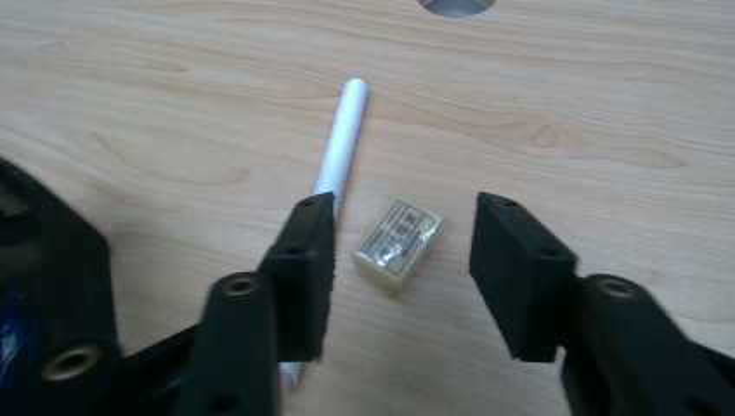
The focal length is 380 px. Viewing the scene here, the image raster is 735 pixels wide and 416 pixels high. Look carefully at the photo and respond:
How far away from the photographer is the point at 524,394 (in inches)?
4.92

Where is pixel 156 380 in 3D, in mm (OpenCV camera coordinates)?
(-34, 28, 61)

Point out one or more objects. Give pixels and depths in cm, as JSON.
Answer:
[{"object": "white plastic pen", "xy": [338, 148], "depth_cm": 17.1}, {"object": "printed wrapper", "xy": [397, 241], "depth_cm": 14.3}]

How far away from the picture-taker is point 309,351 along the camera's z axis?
0.263 ft

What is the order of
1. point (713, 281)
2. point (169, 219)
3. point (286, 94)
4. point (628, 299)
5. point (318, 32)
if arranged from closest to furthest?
point (628, 299) < point (713, 281) < point (169, 219) < point (286, 94) < point (318, 32)

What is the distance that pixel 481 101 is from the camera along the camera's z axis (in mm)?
192

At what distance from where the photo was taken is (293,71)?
21.5 cm

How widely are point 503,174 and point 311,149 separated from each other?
3.58 inches

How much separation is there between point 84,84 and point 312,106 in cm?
14.6

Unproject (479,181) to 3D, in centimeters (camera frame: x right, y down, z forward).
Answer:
(5.0, -1.2, 16.8)

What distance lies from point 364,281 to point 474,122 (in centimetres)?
9.6

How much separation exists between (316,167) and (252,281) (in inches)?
4.48

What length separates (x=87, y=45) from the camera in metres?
0.245

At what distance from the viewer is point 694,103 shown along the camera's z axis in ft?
0.590

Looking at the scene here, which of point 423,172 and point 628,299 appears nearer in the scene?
point 628,299

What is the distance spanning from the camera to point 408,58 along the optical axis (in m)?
0.213

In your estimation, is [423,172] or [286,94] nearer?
[423,172]

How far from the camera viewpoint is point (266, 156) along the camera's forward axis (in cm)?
18.5
